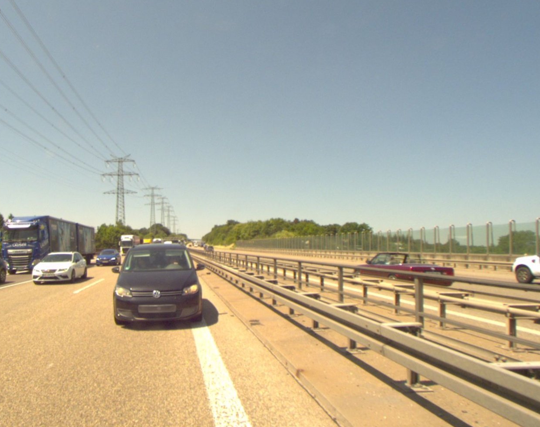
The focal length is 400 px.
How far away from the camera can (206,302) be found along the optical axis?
434 inches

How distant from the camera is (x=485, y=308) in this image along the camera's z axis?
277 inches

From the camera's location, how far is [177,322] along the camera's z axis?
688cm

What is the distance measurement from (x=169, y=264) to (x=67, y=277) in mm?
9322

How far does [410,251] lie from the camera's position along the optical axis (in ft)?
146

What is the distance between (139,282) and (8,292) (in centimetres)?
993

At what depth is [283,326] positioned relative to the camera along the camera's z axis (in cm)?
762

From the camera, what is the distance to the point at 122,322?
6618 mm

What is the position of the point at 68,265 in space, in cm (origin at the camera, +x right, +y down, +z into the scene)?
(-895, 223, 1582)

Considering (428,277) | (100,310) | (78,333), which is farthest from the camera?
(428,277)

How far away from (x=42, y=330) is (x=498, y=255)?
3374 centimetres

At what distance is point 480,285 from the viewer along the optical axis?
11361 mm

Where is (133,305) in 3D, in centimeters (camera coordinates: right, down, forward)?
(-248, 164, 662)

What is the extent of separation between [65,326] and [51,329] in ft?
0.99

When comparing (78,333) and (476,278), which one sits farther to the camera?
(476,278)

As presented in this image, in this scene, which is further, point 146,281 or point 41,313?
point 41,313

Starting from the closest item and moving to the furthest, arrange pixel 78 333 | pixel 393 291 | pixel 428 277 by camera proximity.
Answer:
pixel 78 333, pixel 393 291, pixel 428 277

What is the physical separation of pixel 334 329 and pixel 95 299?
9.21 metres

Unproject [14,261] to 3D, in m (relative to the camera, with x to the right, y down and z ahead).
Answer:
(-16.10, 2.86, 21.71)

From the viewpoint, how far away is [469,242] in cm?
3679

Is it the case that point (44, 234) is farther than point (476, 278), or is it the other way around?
point (44, 234)

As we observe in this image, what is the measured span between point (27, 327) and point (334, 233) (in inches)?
2296

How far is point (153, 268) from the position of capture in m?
9.80
